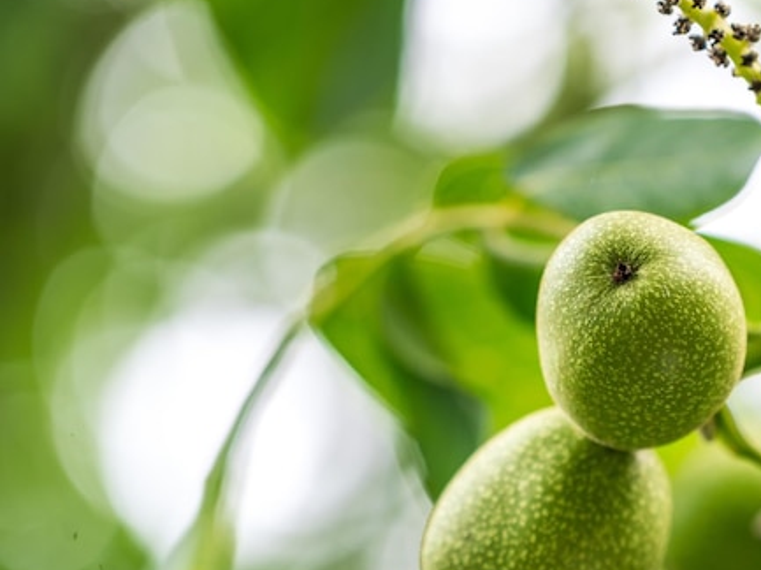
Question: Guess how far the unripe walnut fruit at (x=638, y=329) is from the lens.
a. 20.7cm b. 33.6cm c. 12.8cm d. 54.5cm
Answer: b

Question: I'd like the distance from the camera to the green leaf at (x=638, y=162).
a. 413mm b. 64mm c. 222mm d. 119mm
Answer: a

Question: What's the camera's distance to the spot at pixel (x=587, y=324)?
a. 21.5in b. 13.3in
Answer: b

